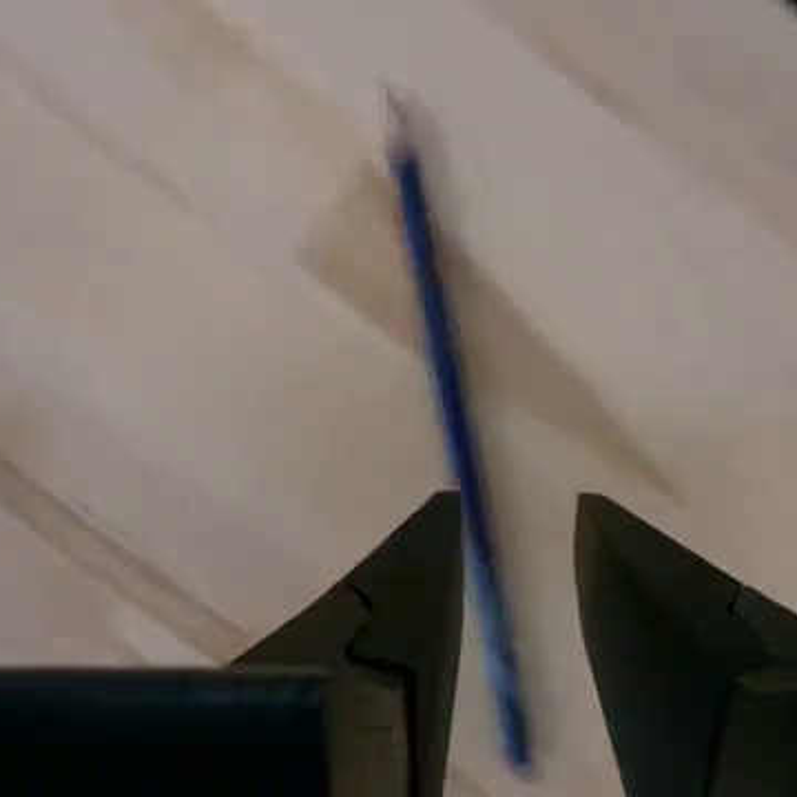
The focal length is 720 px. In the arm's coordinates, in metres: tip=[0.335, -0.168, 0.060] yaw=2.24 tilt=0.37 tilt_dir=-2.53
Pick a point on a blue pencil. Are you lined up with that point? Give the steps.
Blue pencil: at (492, 609)
Going straight down, the gripper lands at: (500, 486)
Offset right in the picture ≈ -0.002 m
Offset up in the picture ≈ -0.030 m
Picture right, in the arm's axes = (cos(yaw), sin(yaw)) = (cos(2.24), sin(2.24)) = (-0.620, 0.784)
Picture up, in the arm's axes = (-sin(yaw), cos(yaw)) = (-0.784, -0.620)
Move = offset right * picture right + offset up * picture up = -0.002 * (-0.620, 0.784) + (-0.030) * (-0.784, -0.620) = (0.025, 0.017) m
New position = tip + move = (0.335, -0.168) + (0.025, 0.017) = (0.360, -0.151) m
Distance to move = sqrt(0.025^2 + 0.017^2) = 0.030 m
Lined up (within 0.02 m)? 0.030 >= 0.02, so no
